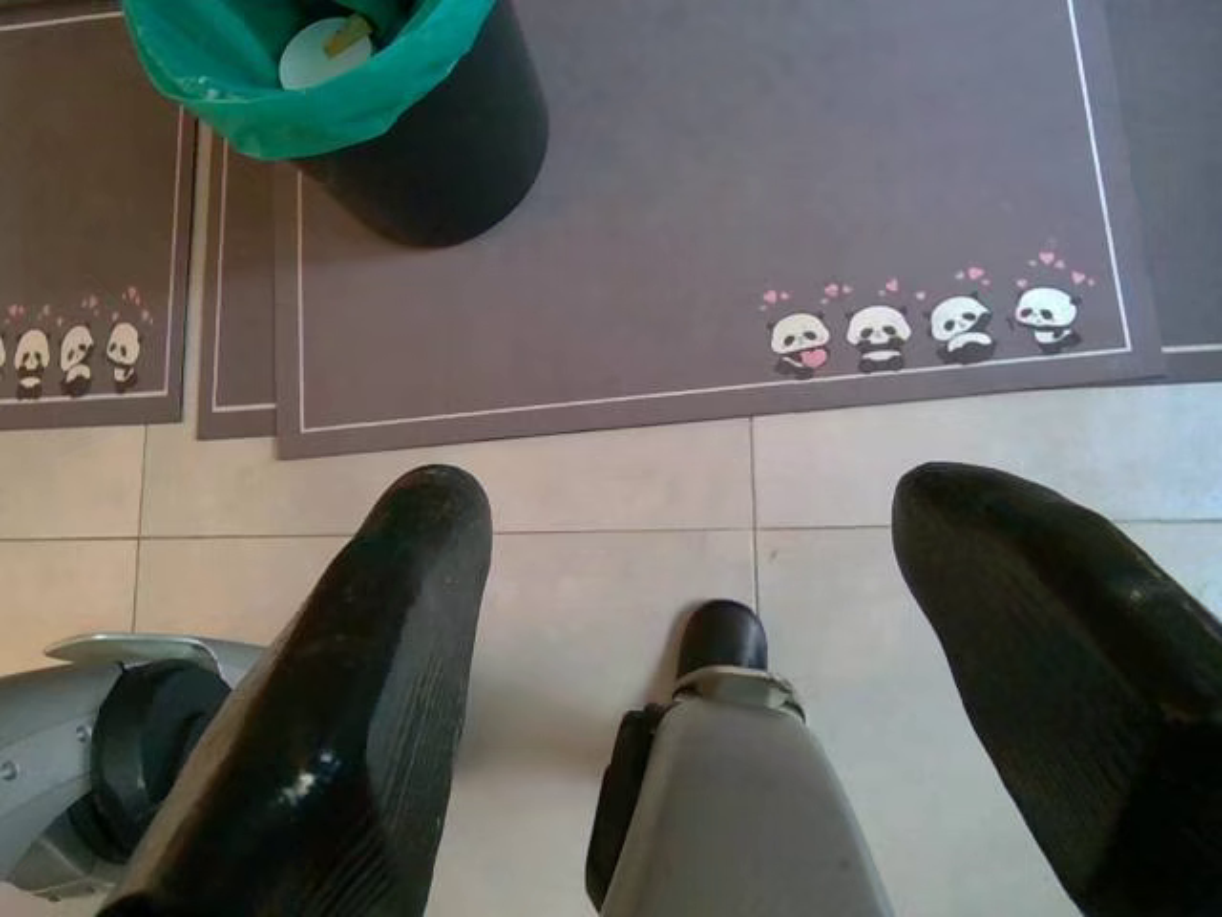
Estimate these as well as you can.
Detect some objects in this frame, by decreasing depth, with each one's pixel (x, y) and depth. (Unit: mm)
1. gray panda floor mat: [768, 205], 670 mm
2. white round lid: [304, 63], 628 mm
3. green trash bag: [218, 60], 569 mm

